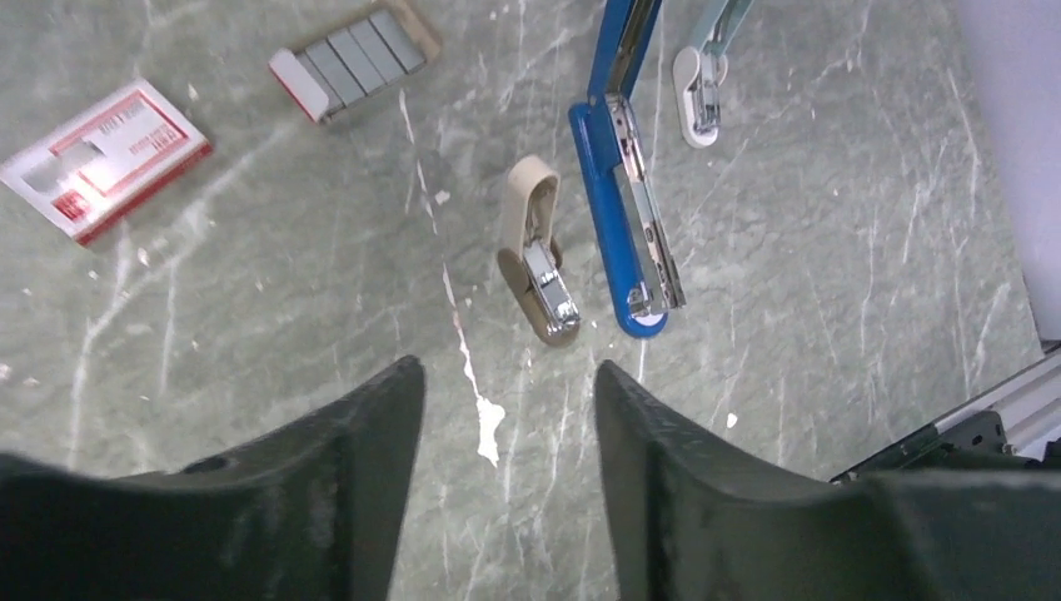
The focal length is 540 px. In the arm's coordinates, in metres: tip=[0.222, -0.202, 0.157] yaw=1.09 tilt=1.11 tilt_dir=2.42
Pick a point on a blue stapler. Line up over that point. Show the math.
Blue stapler: pixel (631, 241)
Going straight down, the gripper lands at: (396, 378)
Offset right in the picture ≈ 0.133 m
Offset up in the picture ≈ 0.085 m
Picture right, in the arm's axes = (cos(yaw), sin(yaw)) = (cos(1.09), sin(1.09)) = (0.462, 0.887)
Picture up, in the arm's axes = (-sin(yaw), cos(yaw)) = (-0.887, 0.462)
Move = offset right × picture right + offset up × picture up = 0.133 × (0.462, 0.887) + 0.085 × (-0.887, 0.462) = (-0.014, 0.157) m
Target = tip + move = (0.222, -0.202) + (-0.014, 0.157) = (0.208, -0.045) m
Length of the move = √((-0.014)² + 0.157²) = 0.158 m
Lined up before the move (within 0.02 m)? 0.158 ≥ 0.02, so no
